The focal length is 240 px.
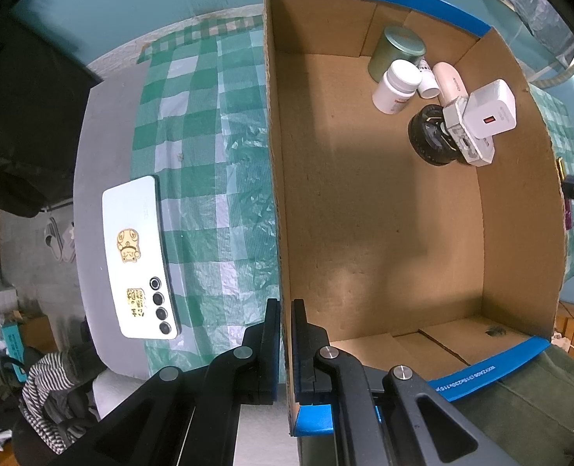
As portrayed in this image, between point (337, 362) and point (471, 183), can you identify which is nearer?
point (337, 362)

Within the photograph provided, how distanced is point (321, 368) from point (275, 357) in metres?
0.017

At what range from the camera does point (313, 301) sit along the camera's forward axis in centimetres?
19.6

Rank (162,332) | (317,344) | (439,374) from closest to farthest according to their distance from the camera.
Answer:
1. (317,344)
2. (439,374)
3. (162,332)

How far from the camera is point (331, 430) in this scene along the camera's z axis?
0.087 m

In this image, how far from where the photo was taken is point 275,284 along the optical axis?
0.651 feet

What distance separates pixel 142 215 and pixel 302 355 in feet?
0.640

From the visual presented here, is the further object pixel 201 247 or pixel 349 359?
pixel 201 247

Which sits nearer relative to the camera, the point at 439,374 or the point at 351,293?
the point at 439,374

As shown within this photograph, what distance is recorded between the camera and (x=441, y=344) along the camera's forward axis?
0.158 metres

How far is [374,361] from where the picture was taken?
0.499 feet

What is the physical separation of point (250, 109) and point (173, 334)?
0.737 ft

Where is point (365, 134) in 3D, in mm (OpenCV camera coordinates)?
(73, -92, 200)

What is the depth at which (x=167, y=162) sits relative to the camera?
202mm

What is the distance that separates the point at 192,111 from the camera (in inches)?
8.02

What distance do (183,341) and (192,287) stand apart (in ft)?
0.187

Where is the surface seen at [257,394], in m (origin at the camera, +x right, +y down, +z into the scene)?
(-0.009, 0.051, 0.062)

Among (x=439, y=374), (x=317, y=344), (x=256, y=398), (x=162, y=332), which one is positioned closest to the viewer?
(x=256, y=398)

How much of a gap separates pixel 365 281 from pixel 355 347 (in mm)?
58

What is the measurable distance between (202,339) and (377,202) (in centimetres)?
20.1

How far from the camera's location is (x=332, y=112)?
0.659 ft

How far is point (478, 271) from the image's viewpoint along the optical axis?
19.5 centimetres

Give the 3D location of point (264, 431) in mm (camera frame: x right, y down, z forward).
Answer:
(-26, 233, 209)
